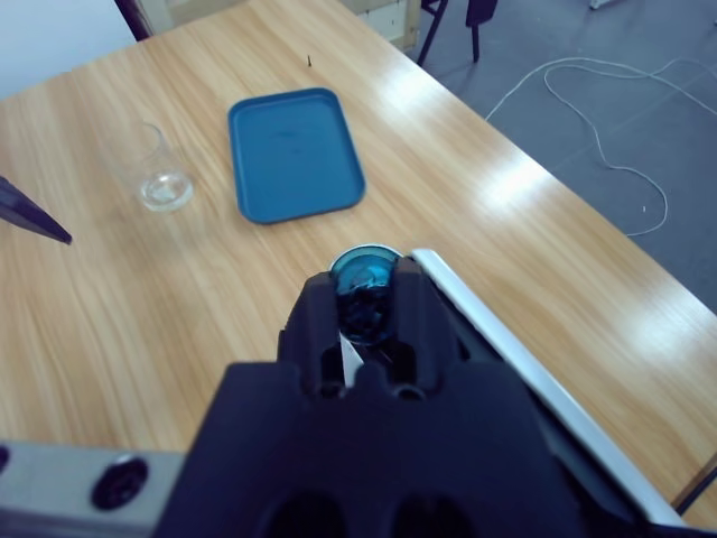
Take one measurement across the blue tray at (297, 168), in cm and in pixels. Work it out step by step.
Actual span ≈ 17.0 cm
Opposite edges: (235, 166), (352, 142)
Apparent span = √((352 − 235)² + (166 − 142)²) = 119 px
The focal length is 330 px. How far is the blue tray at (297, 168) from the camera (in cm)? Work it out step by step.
Distance from the camera = focal length × actual span ÷ apparent span = 330 × 17.0 ÷ 119 = 47.1 cm
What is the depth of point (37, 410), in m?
0.330
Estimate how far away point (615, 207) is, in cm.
141.2
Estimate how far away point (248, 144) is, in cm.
48.8
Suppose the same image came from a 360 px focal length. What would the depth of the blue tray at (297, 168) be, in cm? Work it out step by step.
Distance from the camera = focal length × actual span ÷ apparent span = 360 × 17.0 ÷ 119 = 51.4 cm
